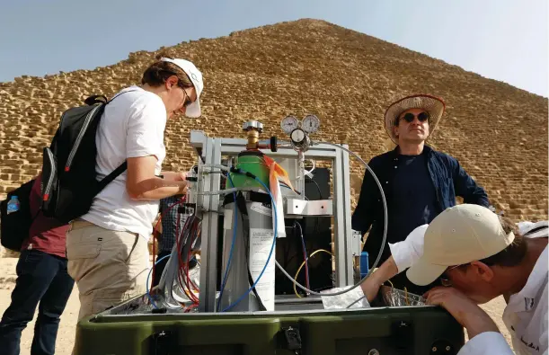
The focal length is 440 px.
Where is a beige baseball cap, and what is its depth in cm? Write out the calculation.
Position in the image: (458, 241)
Endpoints: (406, 271), (499, 218)
Size in pixels = √((499 - 406)² + (271 - 218)²) = 107 px
True size ≈ 29.6 cm
Depth = focal length · true size / size in pixels = 440 · 29.6 / 107 = 121.7 cm
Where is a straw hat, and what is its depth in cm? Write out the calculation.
Position in the image: (414, 103)
Endpoints: (385, 119), (444, 103)
Size in pixels = √((444 - 385)² + (119 - 103)²) = 61 px
True size ≈ 32.4 cm
Depth = focal length · true size / size in pixels = 440 · 32.4 / 61 = 233.7 cm
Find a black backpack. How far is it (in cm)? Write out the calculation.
Position in the image: (75, 163)
Endpoints: (61, 221), (90, 96)
Size in pixels = √((90 - 61)² + (221 - 96)²) = 128 px
True size ≈ 41.2 cm
Depth = focal length · true size / size in pixels = 440 · 41.2 / 128 = 141.6 cm
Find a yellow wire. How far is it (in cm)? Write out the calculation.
Position in the image: (303, 265)
Endpoints: (294, 292), (320, 249)
Size in pixels = √((320 - 294)² + (292 - 249)²) = 50 px
True size ≈ 18.9 cm
Depth = focal length · true size / size in pixels = 440 · 18.9 / 50 = 166.3 cm
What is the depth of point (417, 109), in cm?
232.6
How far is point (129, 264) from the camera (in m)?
1.402
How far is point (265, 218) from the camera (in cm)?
122.6
